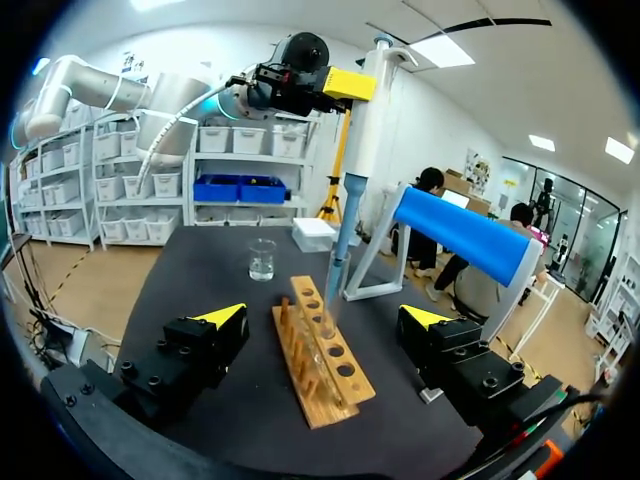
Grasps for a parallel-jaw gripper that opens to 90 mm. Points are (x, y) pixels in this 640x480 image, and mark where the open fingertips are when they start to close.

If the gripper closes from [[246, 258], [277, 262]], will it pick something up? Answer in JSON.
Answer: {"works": true}

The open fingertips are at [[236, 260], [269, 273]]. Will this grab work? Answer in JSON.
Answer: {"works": false, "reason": "misses"}

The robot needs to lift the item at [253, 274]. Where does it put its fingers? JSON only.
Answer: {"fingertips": [[242, 260], [280, 263]]}

